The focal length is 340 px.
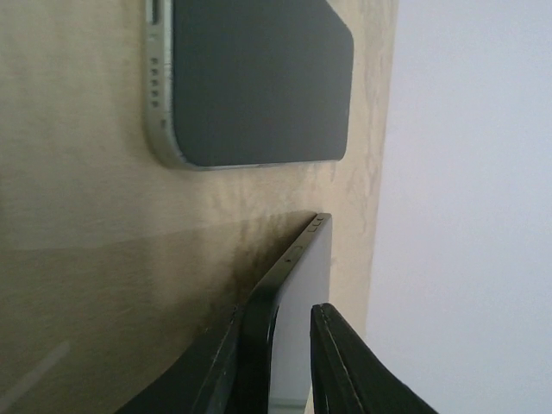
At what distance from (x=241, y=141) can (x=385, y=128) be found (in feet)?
1.16

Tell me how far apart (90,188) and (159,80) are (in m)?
0.03

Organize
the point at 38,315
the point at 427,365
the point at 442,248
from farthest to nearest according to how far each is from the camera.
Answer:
the point at 427,365, the point at 442,248, the point at 38,315

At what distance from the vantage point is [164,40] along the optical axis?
0.07 metres

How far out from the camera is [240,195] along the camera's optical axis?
11.9cm

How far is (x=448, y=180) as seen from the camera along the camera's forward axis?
0.41 m

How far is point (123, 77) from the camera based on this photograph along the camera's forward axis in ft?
0.23

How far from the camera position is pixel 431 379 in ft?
1.56

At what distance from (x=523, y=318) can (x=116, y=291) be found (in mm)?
490

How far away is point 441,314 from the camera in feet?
1.48

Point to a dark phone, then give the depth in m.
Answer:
[304, 254], 0.126 m

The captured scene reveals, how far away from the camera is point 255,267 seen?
0.14 metres

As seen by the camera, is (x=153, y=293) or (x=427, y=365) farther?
(x=427, y=365)

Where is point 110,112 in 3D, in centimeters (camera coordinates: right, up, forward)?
(-3.3, 1.9, 6.8)

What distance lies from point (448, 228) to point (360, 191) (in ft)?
0.57

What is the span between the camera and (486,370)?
44.2 centimetres

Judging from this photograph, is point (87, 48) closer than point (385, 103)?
Yes

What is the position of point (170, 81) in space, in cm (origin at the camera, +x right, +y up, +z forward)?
(-2.3, 2.7, 7.3)
